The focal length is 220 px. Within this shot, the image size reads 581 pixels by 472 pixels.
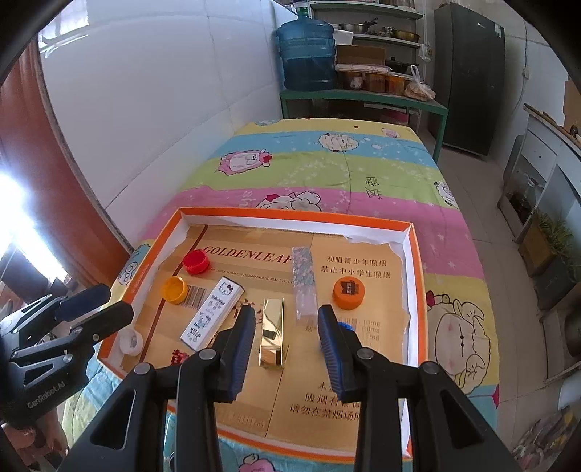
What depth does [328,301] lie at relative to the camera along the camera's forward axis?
0.673 ft

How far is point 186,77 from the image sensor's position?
0.33m

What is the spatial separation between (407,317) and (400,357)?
3.9cm

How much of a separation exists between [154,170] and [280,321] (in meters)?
0.35

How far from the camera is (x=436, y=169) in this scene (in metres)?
0.35

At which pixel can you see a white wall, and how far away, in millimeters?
(145,90), 247 millimeters

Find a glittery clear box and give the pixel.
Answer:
[303,285]

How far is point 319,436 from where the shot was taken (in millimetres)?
131

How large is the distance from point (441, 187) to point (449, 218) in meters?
0.08

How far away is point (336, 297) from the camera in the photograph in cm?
19.5

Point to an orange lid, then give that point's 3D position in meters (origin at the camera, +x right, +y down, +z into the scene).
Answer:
(348, 288), at (0.054, 0.032, 0.196)

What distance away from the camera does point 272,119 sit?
826 millimetres

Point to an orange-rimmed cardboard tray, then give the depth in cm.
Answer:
[290,214], 25.1 cm

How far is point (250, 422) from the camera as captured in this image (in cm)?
14.3

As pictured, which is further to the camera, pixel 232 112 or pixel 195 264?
pixel 232 112

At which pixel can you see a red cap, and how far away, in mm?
(196, 261), 240 mm

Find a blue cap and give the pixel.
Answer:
(346, 326)

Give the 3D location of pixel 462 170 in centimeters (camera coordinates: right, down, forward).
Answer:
(135.7, -64.9, 125.7)

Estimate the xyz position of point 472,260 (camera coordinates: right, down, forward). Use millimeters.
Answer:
(234, 9, 213)

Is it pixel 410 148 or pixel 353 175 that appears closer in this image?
pixel 353 175

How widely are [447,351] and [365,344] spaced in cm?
8.7

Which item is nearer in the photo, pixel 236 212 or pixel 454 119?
pixel 236 212

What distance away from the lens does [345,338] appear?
0.09 m
